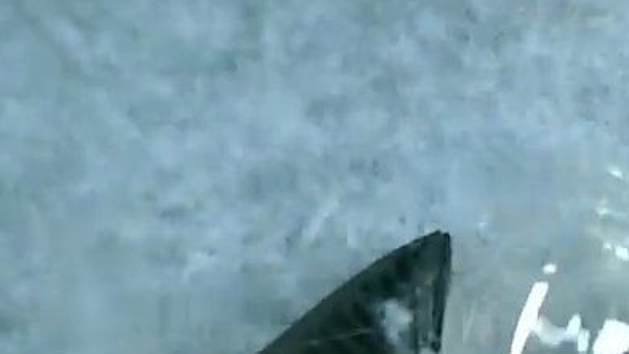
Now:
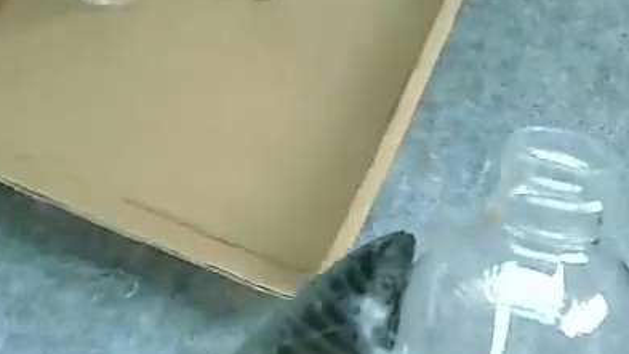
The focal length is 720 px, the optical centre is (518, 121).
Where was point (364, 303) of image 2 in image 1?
on the gripper
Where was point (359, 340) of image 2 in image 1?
on the gripper
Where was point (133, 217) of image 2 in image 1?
out of view
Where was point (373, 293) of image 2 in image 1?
on the gripper
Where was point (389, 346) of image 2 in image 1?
on the gripper
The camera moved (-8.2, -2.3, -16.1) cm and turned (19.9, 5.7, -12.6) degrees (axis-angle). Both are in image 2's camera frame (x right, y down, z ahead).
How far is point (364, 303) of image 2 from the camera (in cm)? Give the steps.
Match in image 1: it moves with the camera, so can't triangulate
Depth: about 10.5 cm
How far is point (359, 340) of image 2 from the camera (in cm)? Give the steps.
Match in image 1: it moves with the camera, so can't triangulate
Depth: about 9.9 cm
